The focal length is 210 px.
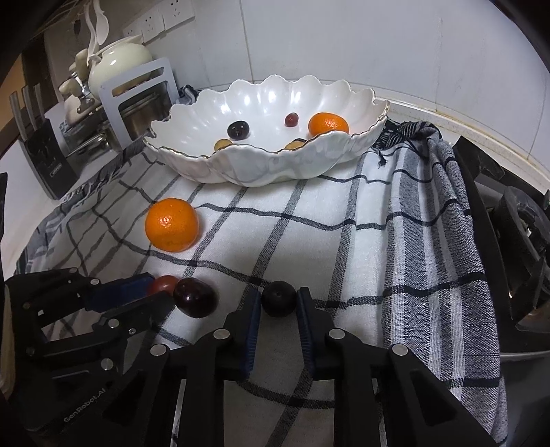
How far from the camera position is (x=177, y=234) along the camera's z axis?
142 millimetres

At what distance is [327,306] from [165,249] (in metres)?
0.126

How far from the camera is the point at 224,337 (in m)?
0.076

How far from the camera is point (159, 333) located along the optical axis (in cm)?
11.9

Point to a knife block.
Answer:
(44,154)

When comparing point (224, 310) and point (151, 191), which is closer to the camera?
point (224, 310)

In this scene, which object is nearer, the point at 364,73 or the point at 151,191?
the point at 151,191

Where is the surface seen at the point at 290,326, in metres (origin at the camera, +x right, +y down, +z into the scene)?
(0.008, 0.054, 0.119)

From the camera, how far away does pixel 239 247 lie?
15.9cm

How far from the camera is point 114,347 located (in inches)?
2.87

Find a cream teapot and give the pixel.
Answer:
(117, 65)

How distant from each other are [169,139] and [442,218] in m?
0.291

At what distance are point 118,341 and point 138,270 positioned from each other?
0.089 meters

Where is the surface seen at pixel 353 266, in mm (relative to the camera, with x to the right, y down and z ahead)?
(51, 20, 137)

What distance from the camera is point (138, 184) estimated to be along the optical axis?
0.245 m

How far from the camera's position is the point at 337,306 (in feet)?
0.400

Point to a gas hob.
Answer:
(516,240)

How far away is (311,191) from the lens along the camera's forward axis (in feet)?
0.628

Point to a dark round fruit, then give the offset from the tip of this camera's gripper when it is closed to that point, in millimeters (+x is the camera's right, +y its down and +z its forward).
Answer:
(278,305), offset (-1, 3, -13)

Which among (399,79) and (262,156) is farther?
(399,79)

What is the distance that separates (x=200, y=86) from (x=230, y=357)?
0.507 meters

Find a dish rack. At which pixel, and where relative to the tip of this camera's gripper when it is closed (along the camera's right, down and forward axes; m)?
[137,103], offset (-0.283, -0.302, 0.160)
